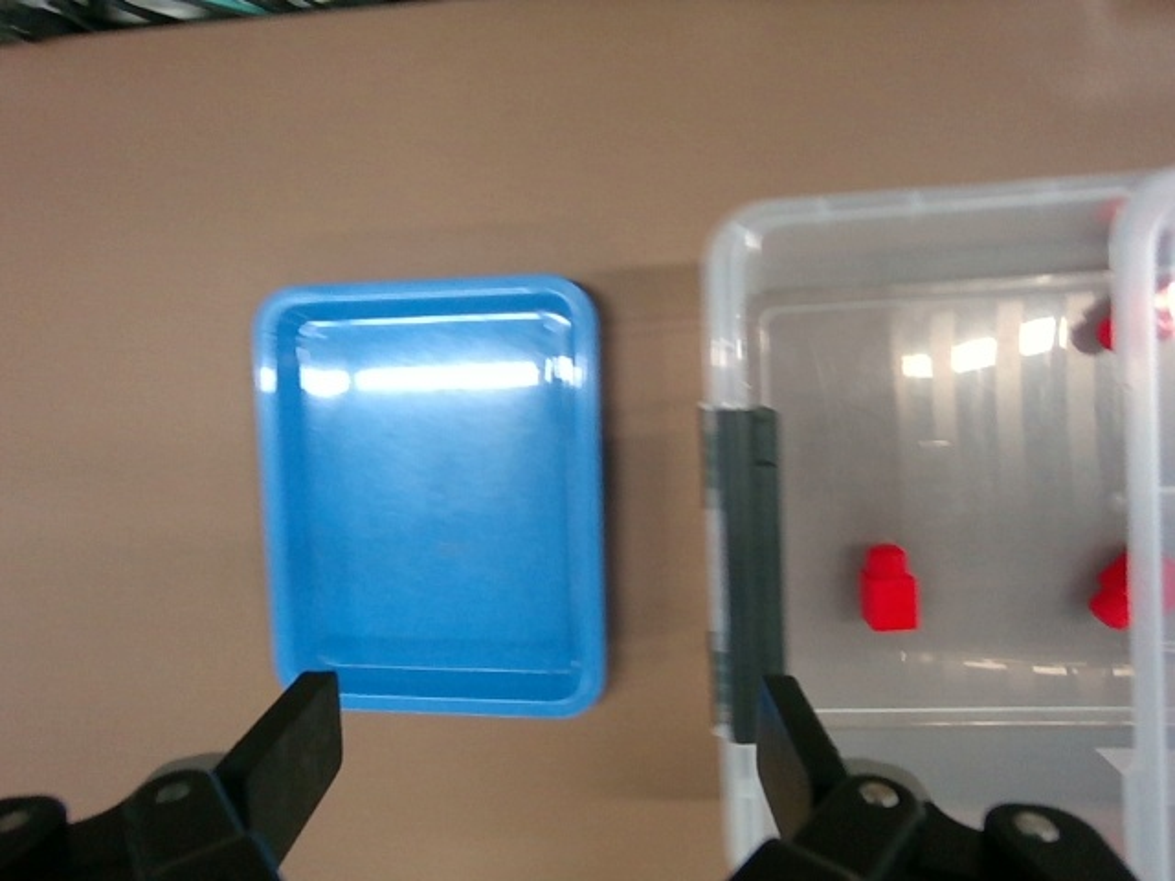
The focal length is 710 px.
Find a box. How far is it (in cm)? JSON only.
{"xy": [735, 257], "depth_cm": 36.4}
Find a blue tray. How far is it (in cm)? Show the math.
Pixel: (432, 496)
Opposite edges: (423, 282), (442, 713)
Size in the image = √((442 - 423)² + (713 - 282)²) = 431 px
Real size ≈ 33.3 cm
Depth = focal length · real size / size in the image = 710 · 33.3 / 431 = 54.9 cm
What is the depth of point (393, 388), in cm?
56.4
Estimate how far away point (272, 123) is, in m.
0.56
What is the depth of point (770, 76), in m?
0.51
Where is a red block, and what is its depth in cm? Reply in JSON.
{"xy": [889, 588], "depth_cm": 49.4}
